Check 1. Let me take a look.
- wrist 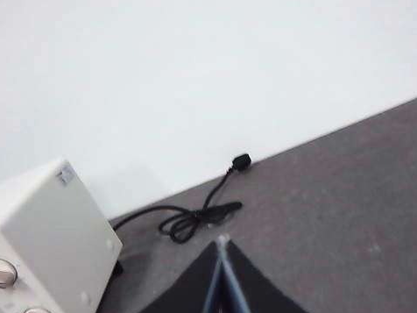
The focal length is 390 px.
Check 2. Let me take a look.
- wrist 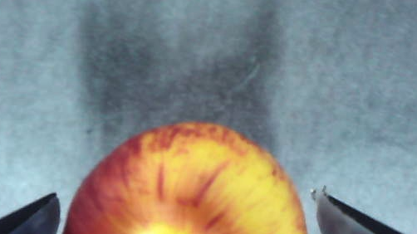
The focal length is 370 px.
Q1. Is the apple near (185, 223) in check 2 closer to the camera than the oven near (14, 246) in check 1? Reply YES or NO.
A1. YES

